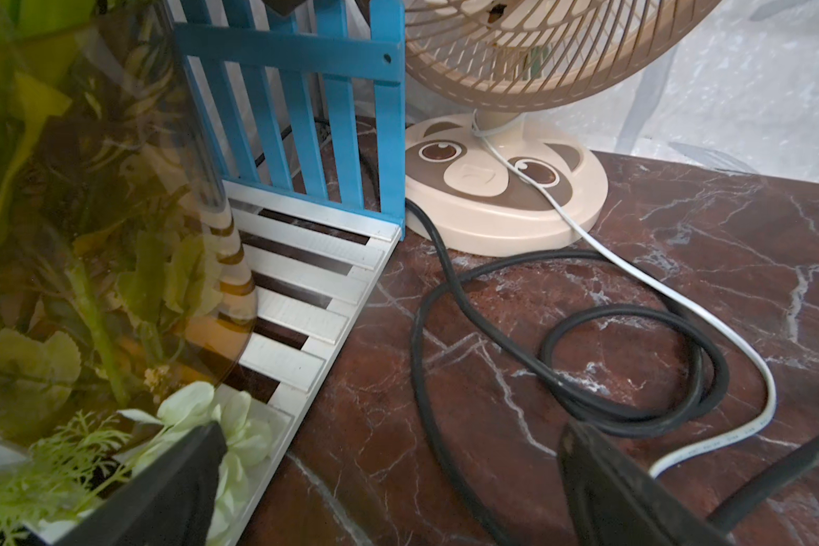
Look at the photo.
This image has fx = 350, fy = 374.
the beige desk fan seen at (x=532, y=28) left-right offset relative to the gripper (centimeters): 9.1 to the right
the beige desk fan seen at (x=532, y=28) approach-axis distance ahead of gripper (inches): 7.7
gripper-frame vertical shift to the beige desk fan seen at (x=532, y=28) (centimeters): 10.1 up
